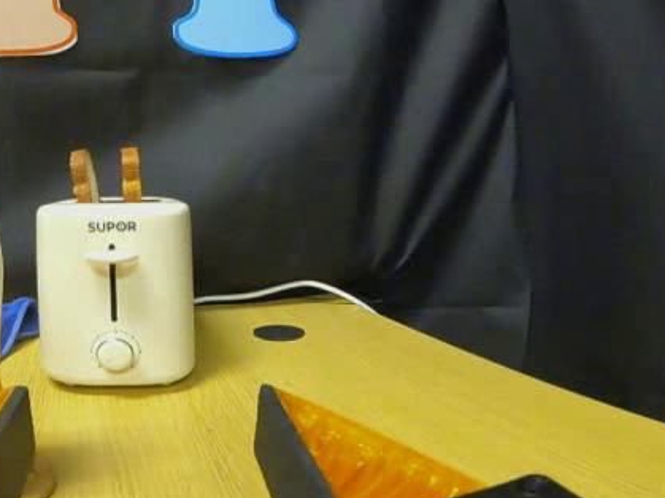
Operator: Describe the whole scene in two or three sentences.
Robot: A cream toaster with two slices of bread sticking out of its top stands on a yellowish wood-grain table, with a white cord running behind it and a bit of blue cloth at the left edge. Black fabric hangs behind the table, with parts of two flat cut-out shapes, one blue and one peach, at the top. Dark gripper parts with orange surfaces show along the bottom.
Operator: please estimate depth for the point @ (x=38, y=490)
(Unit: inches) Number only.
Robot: 8.6
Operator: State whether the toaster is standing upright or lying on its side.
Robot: The toaster is standing upright.
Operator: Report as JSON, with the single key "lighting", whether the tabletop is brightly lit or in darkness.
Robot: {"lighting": "brightly lit"}
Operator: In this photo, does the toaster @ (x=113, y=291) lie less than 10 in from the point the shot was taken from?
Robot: Nope.
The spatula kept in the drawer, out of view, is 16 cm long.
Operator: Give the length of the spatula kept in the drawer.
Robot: The spatula in the drawer is 16 cm long.
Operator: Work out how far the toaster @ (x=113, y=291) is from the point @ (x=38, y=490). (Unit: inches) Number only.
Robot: 7.2
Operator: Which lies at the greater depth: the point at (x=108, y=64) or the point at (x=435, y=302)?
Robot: point at (x=435, y=302)
